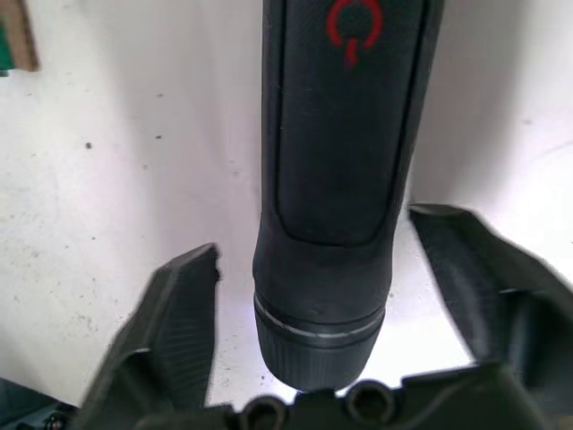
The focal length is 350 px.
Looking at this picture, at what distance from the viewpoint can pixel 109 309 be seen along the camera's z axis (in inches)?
6.29

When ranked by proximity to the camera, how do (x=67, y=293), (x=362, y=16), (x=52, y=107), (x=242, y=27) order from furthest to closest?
(x=67, y=293)
(x=52, y=107)
(x=242, y=27)
(x=362, y=16)

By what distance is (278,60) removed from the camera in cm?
7.2

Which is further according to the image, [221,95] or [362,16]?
[221,95]

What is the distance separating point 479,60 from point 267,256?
6.7 cm

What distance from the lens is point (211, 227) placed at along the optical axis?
120 millimetres

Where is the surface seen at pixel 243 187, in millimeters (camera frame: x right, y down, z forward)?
(-13, -8, 108)

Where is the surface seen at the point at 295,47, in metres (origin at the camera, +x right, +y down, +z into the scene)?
(0.002, -0.033, 0.069)

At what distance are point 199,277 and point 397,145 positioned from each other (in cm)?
5.9

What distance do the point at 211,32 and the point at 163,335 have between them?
0.074m

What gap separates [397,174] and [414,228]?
0.020 meters

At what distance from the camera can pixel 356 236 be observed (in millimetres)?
86

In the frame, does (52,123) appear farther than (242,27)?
Yes

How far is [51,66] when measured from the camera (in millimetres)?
113

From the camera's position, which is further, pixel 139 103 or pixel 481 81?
pixel 139 103

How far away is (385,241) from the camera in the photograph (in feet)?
0.293

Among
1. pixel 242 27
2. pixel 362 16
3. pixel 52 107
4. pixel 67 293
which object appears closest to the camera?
pixel 362 16

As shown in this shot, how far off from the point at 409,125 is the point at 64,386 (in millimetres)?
244

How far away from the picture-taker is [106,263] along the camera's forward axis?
0.146m

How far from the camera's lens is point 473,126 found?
76mm

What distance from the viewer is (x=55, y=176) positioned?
0.443 ft

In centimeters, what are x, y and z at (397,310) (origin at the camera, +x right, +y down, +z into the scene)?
(3.3, 2.9, 10.4)
